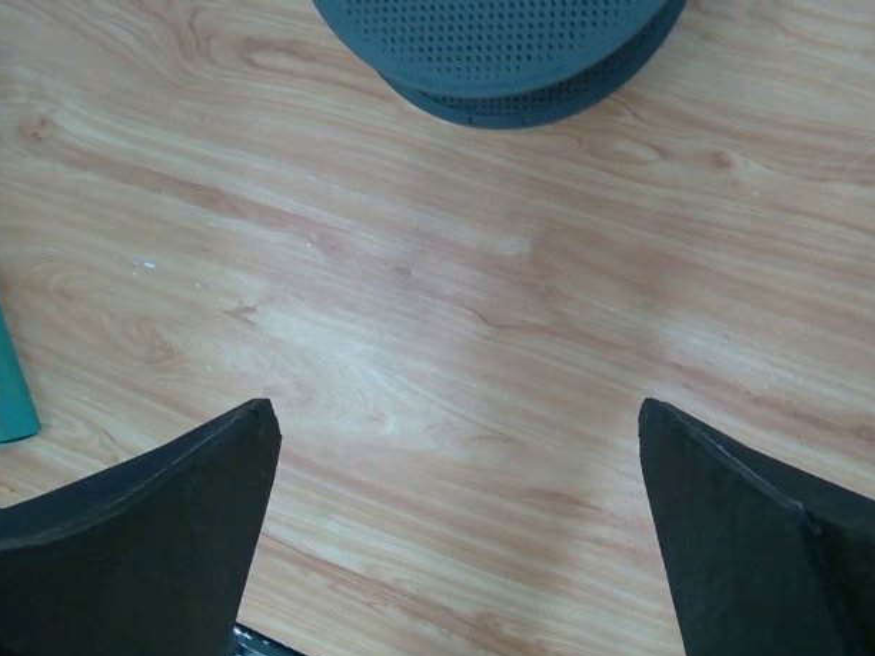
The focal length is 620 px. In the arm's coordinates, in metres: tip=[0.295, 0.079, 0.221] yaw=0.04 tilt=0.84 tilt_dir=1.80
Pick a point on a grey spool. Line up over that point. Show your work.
Grey spool: pixel (501, 63)
Going straight down, the gripper lands at: (527, 351)
Gap right in the picture ≈ -0.003 m
Gap up in the picture ≈ 0.133 m
Picture right, in the arm's axes = (cos(yaw), sin(yaw)) = (cos(0.04), sin(0.04)) = (0.999, 0.040)
Picture up, in the arm's axes = (-sin(yaw), cos(yaw)) = (-0.040, 0.999)
Move = gap right · picture right + gap up · picture up = -0.003 · (0.999, 0.040) + 0.133 · (-0.040, 0.999) = (-0.008, 0.133) m
New position = tip + move = (0.295, 0.079) + (-0.008, 0.133) = (0.287, 0.212) m
Length of the move = √((-0.008)² + 0.133²) = 0.133 m
Lined up already (within 0.02 m)? 0.133 ≥ 0.02, so no
